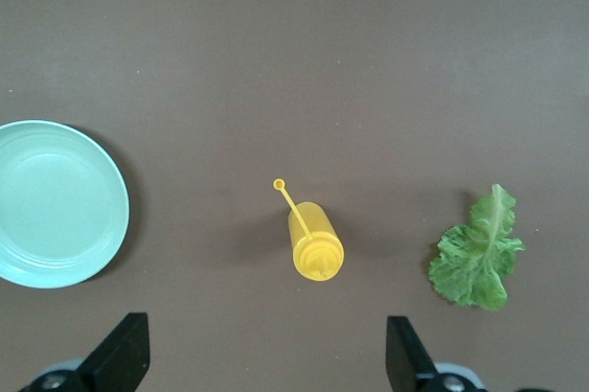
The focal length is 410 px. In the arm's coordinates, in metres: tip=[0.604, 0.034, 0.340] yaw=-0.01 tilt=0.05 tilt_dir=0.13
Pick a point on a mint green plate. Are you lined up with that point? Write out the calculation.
Mint green plate: pixel (46, 199)
Going straight down, the gripper lands at: (273, 195)
Offset right in the image ≈ -0.273 m
Offset up in the image ≈ 0.002 m
Image right, in the arm's axes = (cos(yaw), sin(yaw)) = (cos(-0.01), sin(-0.01)) = (1.000, -0.010)
Image up, in the arm's axes = (-sin(yaw), cos(yaw)) = (0.010, 1.000)
Move = offset right × image right + offset up × image up = -0.273 × (1.000, -0.010) + 0.002 × (0.010, 1.000) = (-0.273, 0.005) m
Goal = tip + move = (0.604, 0.034) + (-0.273, 0.005) = (0.331, 0.039) m
Distance to move = √((-0.273)² + 0.005²) = 0.273 m
Lined up (within 0.02 m)? 0.273 ≥ 0.02, so no
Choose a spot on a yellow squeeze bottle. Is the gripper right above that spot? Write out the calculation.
Yellow squeeze bottle: pixel (318, 249)
Going straight down, the gripper lands at: (273, 195)
Offset right in the image ≈ 0.040 m
Offset up in the image ≈ -0.027 m
Image right, in the arm's axes = (cos(yaw), sin(yaw)) = (cos(-0.01), sin(-0.01)) = (1.000, -0.010)
Image up, in the arm's axes = (-sin(yaw), cos(yaw)) = (0.010, 1.000)
Move = offset right × image right + offset up × image up = 0.040 × (1.000, -0.010) + (-0.027) × (0.010, 1.000) = (0.040, -0.027) m
Goal = tip + move = (0.604, 0.034) + (0.040, -0.027) = (0.644, 0.007) m
Distance to move = √(0.040² + (-0.027)²) = 0.048 m
Lined up (within 0.02 m)? 0.048 ≥ 0.02, so no
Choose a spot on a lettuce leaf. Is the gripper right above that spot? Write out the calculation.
Lettuce leaf: pixel (478, 251)
Going straight down, the gripper lands at: (273, 195)
Offset right in the image ≈ 0.259 m
Offset up in the image ≈ -0.075 m
Image right, in the arm's axes = (cos(yaw), sin(yaw)) = (cos(-0.01), sin(-0.01)) = (1.000, -0.010)
Image up, in the arm's axes = (-sin(yaw), cos(yaw)) = (0.010, 1.000)
Move = offset right × image right + offset up × image up = 0.259 × (1.000, -0.010) + (-0.075) × (0.010, 1.000) = (0.258, -0.078) m
Goal = tip + move = (0.604, 0.034) + (0.258, -0.078) = (0.862, -0.044) m
Distance to move = √(0.258² + (-0.078)²) = 0.270 m
Lined up (within 0.02 m)? 0.270 ≥ 0.02, so no
